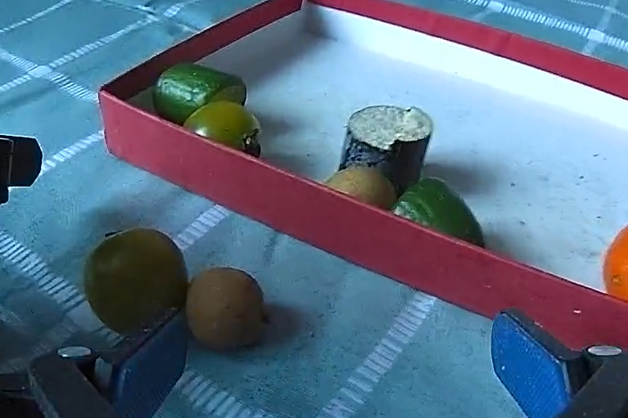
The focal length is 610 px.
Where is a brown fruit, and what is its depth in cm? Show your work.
Position in the image: (222, 306)
Edges: (226, 267), (226, 353)
Span in pixels = 353 - 267 = 86 px
Actual span ~ 2.8 cm
Distance = focal length * actual span / span in pixels = 610 * 2.8 / 86 = 19.9 cm
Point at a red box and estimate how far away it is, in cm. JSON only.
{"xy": [452, 257], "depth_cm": 20.0}
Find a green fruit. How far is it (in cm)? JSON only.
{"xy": [135, 278], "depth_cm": 18.0}
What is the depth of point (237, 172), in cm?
23.1
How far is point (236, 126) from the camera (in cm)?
24.8
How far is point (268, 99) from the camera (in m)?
0.326
